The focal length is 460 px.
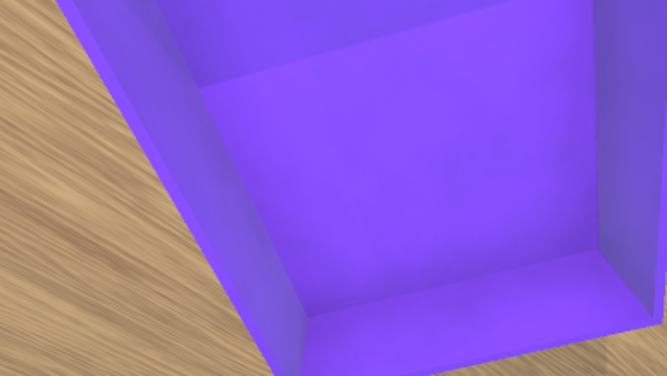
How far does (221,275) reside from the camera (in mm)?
203

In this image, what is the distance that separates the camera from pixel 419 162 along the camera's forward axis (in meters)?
0.238

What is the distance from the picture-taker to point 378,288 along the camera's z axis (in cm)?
27.9

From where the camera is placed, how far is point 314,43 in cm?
21.4

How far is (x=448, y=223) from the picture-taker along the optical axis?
25.4cm

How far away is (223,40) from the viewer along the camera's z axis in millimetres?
216

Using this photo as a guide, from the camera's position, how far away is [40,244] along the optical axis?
0.277 meters

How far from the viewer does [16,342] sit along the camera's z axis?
0.314 m
